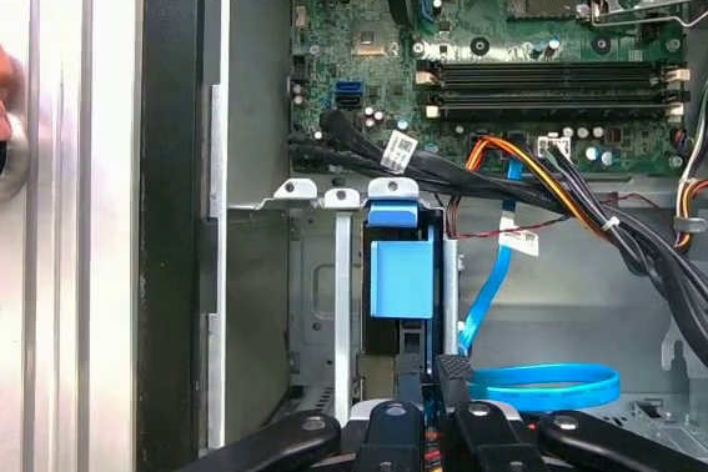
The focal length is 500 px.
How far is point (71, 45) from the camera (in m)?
0.352
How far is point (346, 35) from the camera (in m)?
0.317
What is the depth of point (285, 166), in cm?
30.5
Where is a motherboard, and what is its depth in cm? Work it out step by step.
Position in the image: (462, 15)
Edges: (292, 28), (682, 28)
Size in the image = 682 - 292 = 390 px
True size ≈ 24.2 cm
Distance from the camera = focal length * true size / size in the image = 500 * 24.2 / 390 = 31.0 cm
